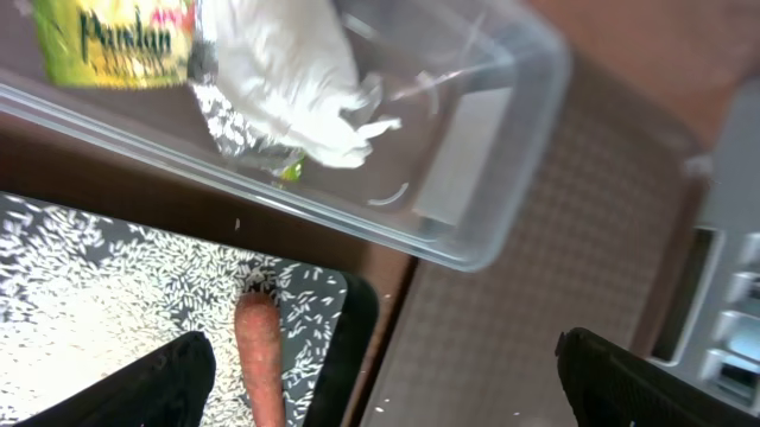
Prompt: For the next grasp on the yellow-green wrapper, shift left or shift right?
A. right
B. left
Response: B. left

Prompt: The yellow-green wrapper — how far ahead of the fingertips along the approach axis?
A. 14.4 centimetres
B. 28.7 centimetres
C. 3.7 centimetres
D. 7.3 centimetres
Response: A. 14.4 centimetres

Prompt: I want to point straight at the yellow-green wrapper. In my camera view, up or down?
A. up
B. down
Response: A. up

